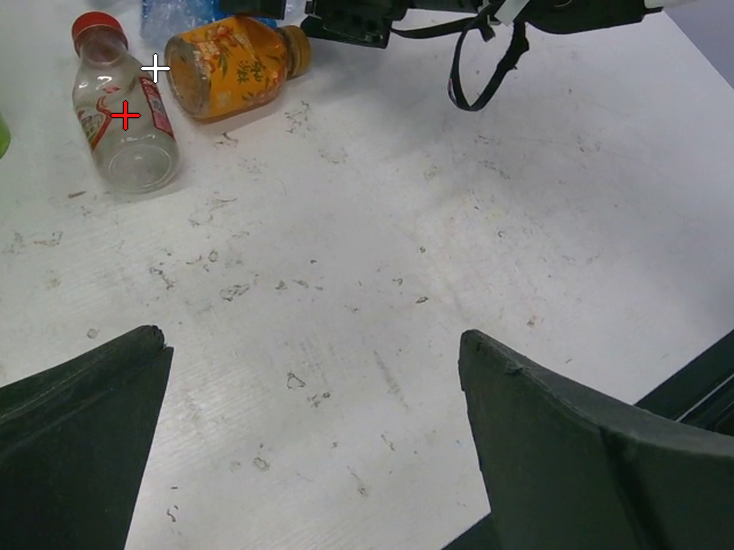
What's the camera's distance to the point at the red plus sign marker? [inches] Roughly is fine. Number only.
13
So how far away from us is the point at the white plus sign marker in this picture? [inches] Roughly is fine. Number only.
16
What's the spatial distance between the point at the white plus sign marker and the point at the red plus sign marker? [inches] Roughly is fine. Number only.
4
